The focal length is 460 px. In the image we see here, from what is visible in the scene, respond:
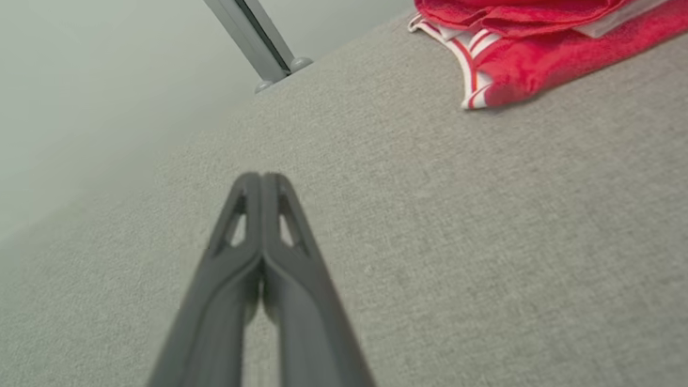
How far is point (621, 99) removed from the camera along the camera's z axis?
0.23 metres

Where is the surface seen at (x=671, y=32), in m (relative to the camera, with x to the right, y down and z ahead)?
(0.157, -0.078, 0.239)

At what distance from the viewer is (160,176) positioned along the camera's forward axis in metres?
0.41

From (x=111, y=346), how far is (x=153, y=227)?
97 millimetres

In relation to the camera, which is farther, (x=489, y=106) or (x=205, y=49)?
(x=205, y=49)

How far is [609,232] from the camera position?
0.634ft

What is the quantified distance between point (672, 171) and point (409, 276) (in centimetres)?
11.1

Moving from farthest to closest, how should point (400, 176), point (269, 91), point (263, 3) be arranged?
point (263, 3) > point (269, 91) > point (400, 176)

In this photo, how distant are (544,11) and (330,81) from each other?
167mm

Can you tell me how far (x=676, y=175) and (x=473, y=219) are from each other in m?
0.08

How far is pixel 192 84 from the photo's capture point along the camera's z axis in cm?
70.4

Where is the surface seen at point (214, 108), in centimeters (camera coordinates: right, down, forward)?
(-21.6, -14.3, 73.8)

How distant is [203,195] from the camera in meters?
0.34

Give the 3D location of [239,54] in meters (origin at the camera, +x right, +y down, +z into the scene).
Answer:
(-0.162, -0.215, 0.683)

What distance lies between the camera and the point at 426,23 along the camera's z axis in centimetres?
35.6

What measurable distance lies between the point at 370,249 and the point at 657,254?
0.11 metres

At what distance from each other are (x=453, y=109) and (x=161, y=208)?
0.769ft

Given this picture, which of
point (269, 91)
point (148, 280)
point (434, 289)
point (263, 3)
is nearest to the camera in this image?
point (434, 289)

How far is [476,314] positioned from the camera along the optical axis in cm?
19.4

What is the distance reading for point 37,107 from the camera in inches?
27.29

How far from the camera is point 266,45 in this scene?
693 millimetres

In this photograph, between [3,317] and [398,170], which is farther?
[3,317]

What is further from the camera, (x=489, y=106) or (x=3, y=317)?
(x=3, y=317)
